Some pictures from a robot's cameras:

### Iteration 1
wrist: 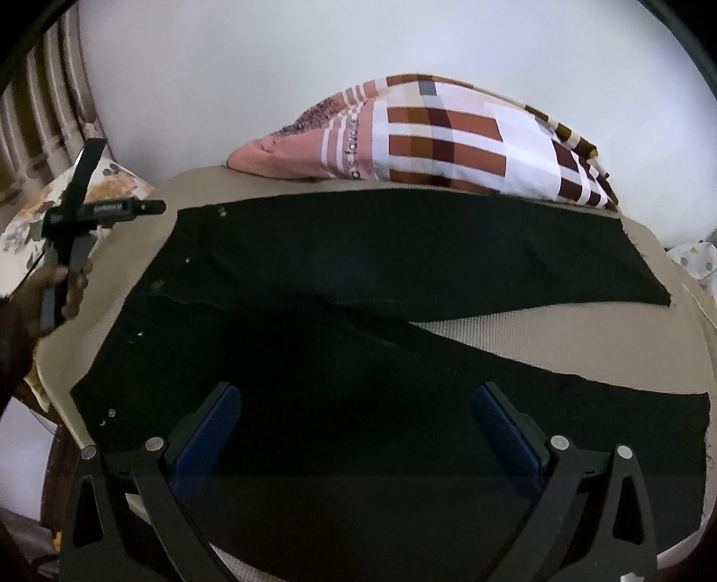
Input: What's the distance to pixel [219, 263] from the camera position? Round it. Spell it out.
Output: thirty centimetres
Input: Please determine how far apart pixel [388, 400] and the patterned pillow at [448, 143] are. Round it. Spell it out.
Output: thirty-four centimetres

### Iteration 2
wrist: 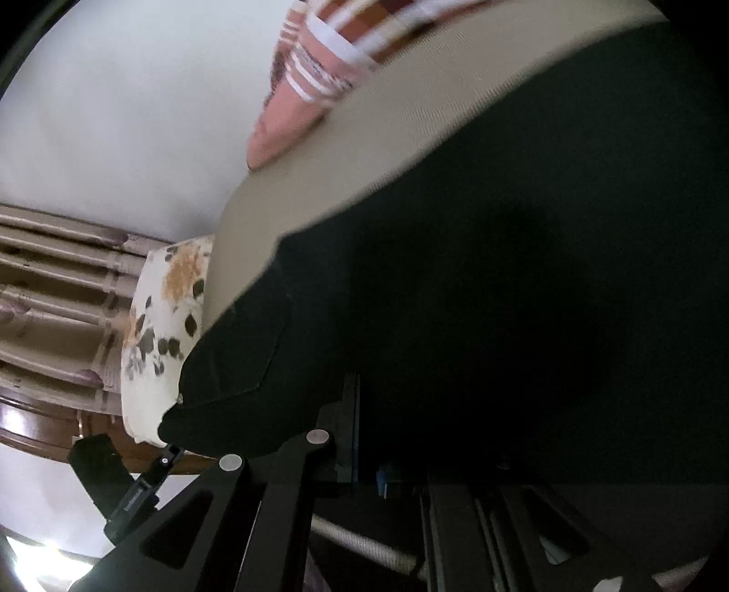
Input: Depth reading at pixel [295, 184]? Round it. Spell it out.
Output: thirty-nine centimetres
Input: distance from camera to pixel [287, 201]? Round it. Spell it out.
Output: forty centimetres
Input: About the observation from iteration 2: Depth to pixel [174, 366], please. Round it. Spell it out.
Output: sixty-one centimetres
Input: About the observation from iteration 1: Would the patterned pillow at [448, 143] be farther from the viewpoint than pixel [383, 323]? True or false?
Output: true
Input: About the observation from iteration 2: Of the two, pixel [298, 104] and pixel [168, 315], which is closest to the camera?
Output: pixel [298, 104]
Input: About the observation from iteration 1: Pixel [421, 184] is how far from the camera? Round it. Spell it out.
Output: thirty-seven centimetres
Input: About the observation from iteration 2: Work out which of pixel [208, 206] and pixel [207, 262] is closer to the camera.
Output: pixel [207, 262]
